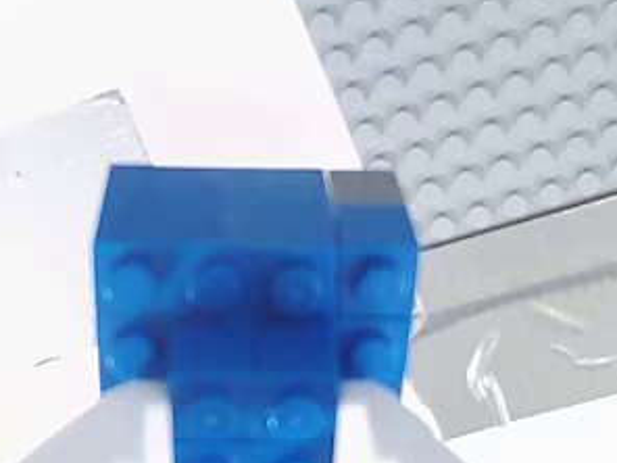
Prompt: Tell me the distance from the viewpoint to the surface at (599,439). (Unit: meters)
Response: 0.256

Prompt: depth from camera for the blue Lego brick at (253,315)
(Unit: meters)
Response: 0.114

Prompt: Tell me: the surface at (263,272) or the surface at (511,126), which is nearer the camera?
Response: surface at (263,272)

Prompt: Estimate the true distance between the blue Lego brick at (253,315) and the surface at (263,272). (Unit: meters)
Response: 0.005

